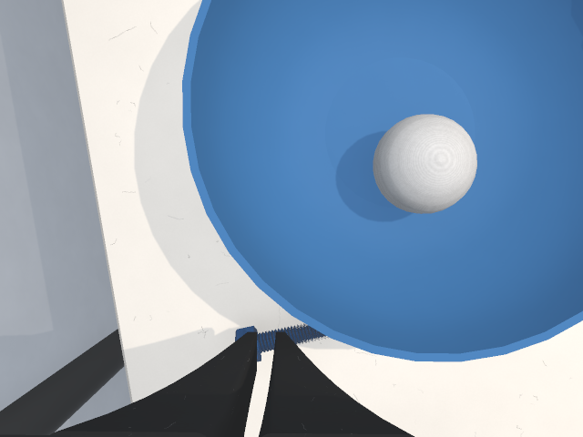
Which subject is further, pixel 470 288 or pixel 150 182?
pixel 150 182

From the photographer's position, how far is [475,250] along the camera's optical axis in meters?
0.18

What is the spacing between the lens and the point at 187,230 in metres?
0.20

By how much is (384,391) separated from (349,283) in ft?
0.23

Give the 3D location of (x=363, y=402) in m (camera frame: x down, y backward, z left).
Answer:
(0.095, -0.202, -0.037)

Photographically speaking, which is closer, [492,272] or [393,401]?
[492,272]

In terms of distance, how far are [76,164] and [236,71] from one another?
76.5 cm

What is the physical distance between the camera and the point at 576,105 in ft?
0.56

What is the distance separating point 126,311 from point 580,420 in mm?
239

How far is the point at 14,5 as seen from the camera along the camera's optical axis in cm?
68.4

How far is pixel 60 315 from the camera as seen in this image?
67.9 centimetres

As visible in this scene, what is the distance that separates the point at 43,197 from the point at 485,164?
718 mm

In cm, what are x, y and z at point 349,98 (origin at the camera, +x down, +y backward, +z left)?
(-5.9, -19.3, -2.8)

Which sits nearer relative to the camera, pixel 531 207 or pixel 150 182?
pixel 531 207

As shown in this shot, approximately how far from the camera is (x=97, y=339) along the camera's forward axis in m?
0.78

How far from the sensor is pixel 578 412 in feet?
0.66

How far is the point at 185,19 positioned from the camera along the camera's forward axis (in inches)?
7.72
